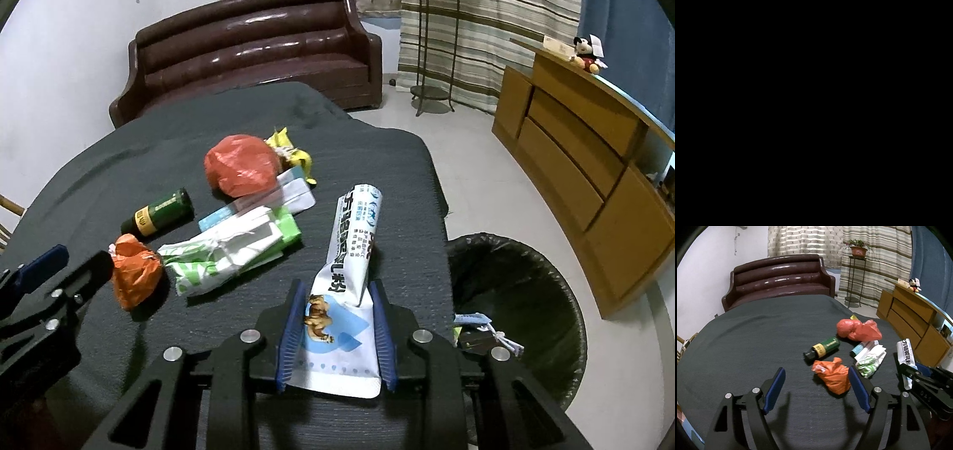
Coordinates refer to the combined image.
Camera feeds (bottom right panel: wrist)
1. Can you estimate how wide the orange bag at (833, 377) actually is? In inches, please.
Around 1.4 inches.
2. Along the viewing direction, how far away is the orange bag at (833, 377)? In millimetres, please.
Around 124 millimetres.
